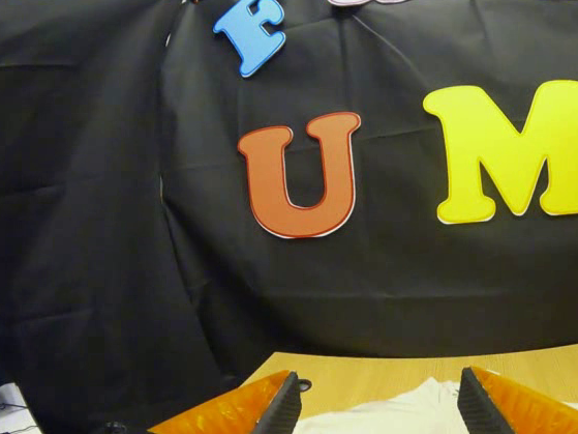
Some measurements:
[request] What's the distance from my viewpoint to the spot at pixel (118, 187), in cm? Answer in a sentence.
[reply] Seen from the camera, the spot at pixel (118, 187) lies at a depth of 78.7 centimetres.
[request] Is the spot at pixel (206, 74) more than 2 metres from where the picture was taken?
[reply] No.
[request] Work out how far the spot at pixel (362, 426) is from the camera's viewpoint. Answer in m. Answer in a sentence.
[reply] From the lens, the spot at pixel (362, 426) is about 0.430 metres away.
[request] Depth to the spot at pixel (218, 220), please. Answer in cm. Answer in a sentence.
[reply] In camera coordinates, the spot at pixel (218, 220) has a depth of 82.0 centimetres.
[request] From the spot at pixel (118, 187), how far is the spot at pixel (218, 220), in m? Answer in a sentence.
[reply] The segment joining the spot at pixel (118, 187) and the spot at pixel (218, 220) has a length of 0.296 metres.
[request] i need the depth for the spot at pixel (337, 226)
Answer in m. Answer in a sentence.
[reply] From where the picture was taken, the spot at pixel (337, 226) is about 0.685 metres away.
